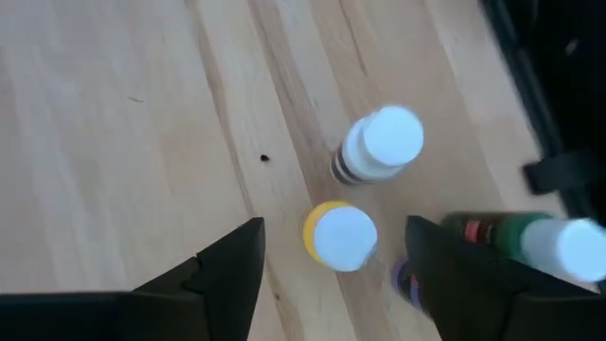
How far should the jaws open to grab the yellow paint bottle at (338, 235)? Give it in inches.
Around 1.0 inches across.
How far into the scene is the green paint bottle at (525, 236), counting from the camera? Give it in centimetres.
Estimated at 14.6 centimetres.
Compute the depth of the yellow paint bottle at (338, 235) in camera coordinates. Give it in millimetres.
126 millimetres, roughly.
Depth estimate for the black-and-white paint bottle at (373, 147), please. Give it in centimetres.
Roughly 12.9 centimetres.
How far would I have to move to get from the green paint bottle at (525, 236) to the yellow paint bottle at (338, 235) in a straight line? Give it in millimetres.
Close to 95 millimetres.
